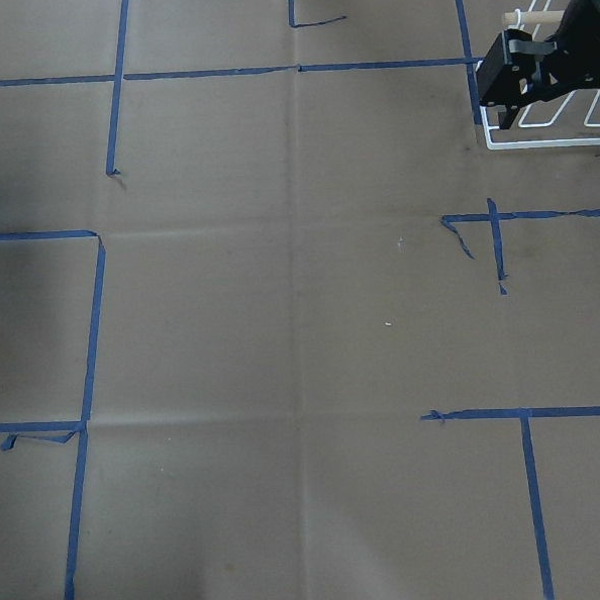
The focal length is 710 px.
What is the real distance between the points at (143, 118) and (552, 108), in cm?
54.4
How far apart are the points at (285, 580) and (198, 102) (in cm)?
60.1
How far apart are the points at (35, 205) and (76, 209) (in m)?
0.054
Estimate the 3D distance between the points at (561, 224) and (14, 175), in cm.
70.6
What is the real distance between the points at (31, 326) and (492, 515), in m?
0.565
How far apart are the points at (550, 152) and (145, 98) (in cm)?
54.5
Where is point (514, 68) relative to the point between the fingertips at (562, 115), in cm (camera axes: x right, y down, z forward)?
-6.8, -1.5, -9.3
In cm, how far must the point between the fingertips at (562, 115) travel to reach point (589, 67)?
12.6
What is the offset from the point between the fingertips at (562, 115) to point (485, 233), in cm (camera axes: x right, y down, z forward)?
3.2, 9.1, 31.4
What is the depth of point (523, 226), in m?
0.865
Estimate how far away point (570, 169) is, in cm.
90.0
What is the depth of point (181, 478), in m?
0.769
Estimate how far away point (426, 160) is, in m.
0.913
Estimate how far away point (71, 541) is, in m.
0.746
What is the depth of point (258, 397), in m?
0.798
